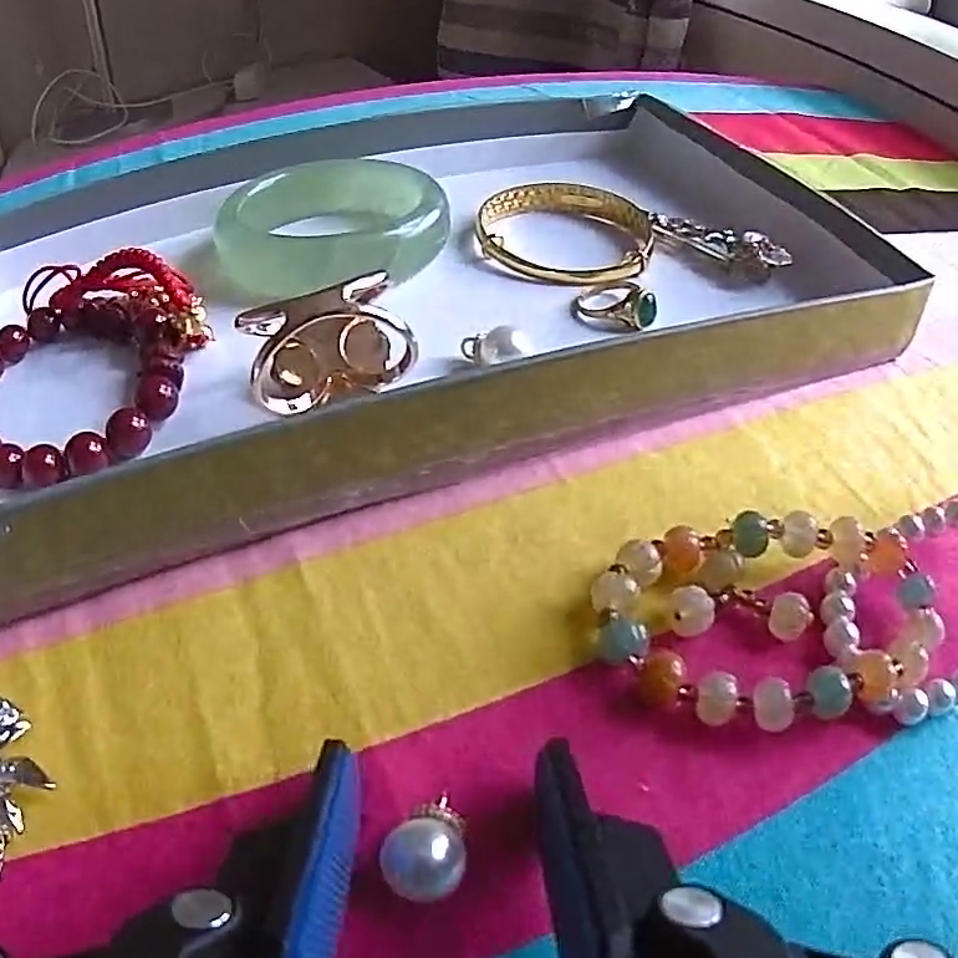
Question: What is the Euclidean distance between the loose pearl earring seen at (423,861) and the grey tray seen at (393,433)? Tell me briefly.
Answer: Around 0.084 meters.

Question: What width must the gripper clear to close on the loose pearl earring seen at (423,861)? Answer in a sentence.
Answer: My estimate is 0.015 meters.

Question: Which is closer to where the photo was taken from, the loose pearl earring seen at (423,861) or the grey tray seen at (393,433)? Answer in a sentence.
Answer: The loose pearl earring is closer.

